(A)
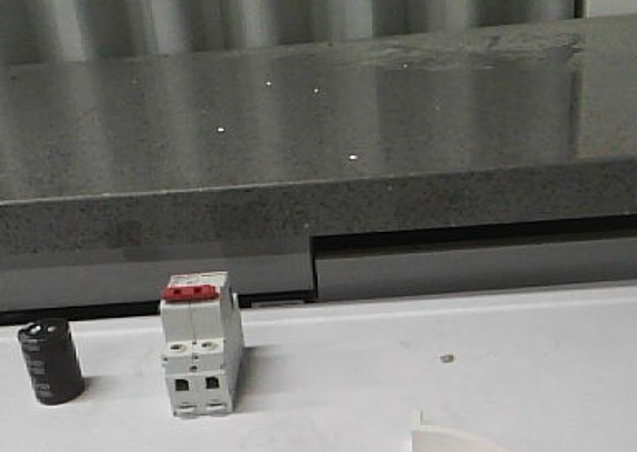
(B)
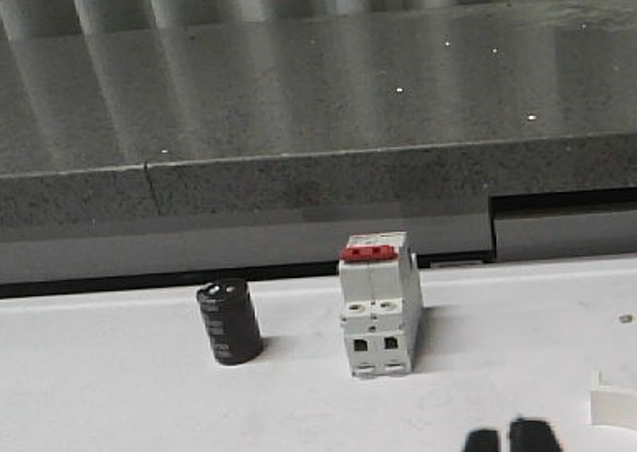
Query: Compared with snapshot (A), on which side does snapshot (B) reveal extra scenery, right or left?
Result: left
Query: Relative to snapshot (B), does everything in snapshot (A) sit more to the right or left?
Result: left
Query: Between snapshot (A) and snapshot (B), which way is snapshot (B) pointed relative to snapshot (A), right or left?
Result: left
